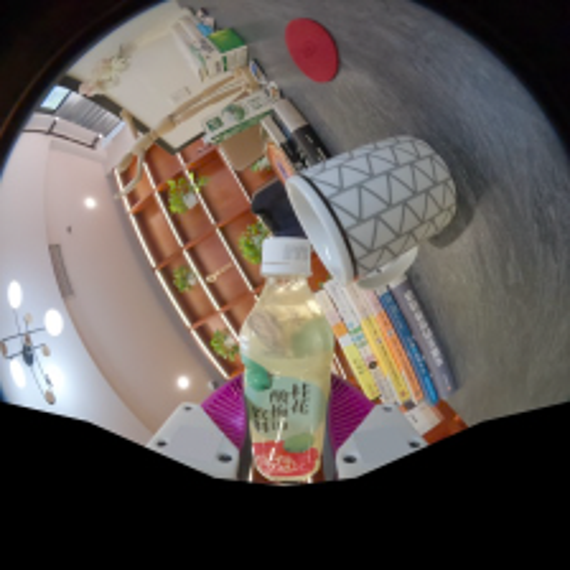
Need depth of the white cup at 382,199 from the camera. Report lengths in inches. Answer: 3.8 in.
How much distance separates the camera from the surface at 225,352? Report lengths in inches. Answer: 95.3 in.
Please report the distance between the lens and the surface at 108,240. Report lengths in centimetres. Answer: 177.2 cm.
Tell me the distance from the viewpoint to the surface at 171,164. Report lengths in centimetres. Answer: 212.1 cm.
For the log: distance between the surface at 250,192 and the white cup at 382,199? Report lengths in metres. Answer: 2.409 m.
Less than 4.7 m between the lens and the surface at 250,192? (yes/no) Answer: Yes.
